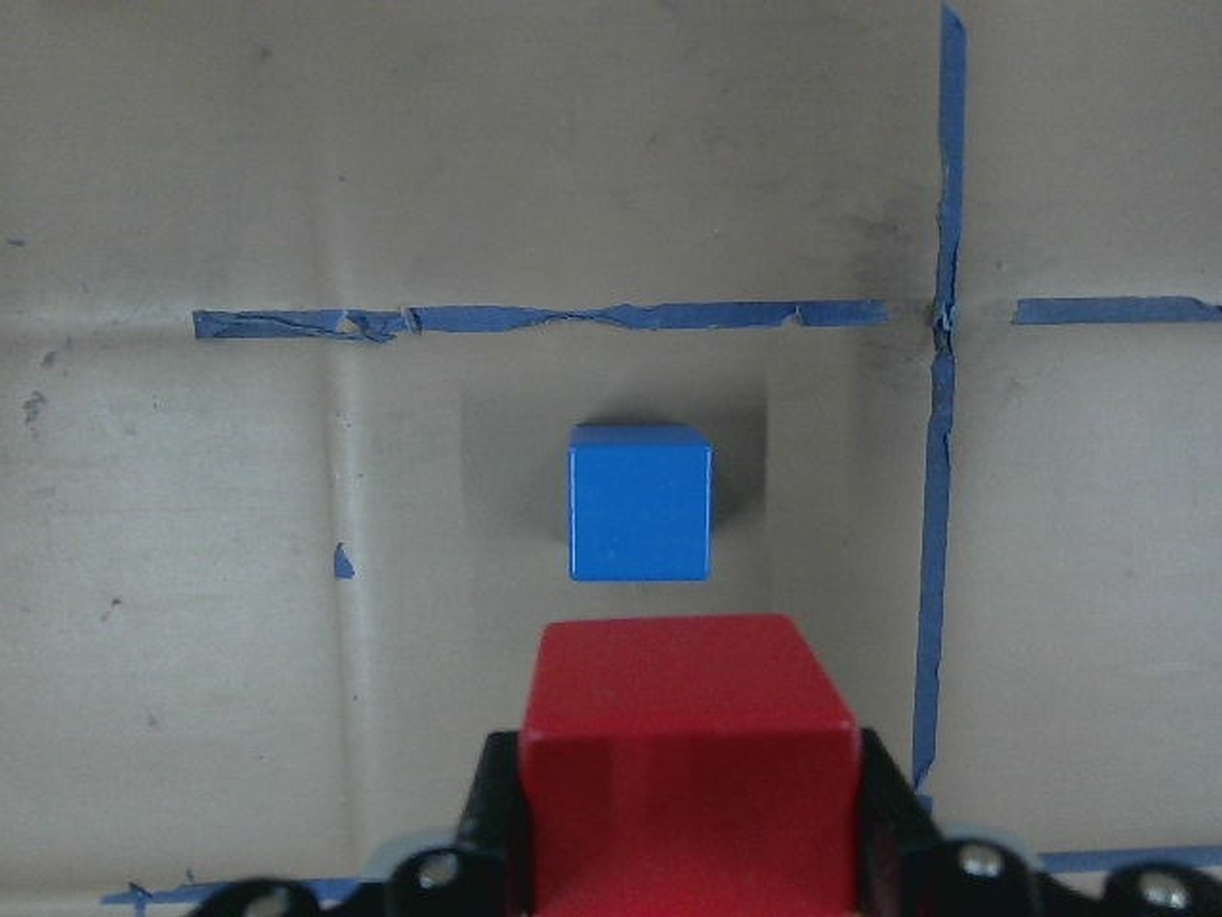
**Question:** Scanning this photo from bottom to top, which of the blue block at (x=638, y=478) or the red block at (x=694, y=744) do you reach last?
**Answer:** the blue block

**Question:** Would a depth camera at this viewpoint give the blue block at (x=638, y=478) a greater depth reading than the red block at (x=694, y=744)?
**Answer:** yes

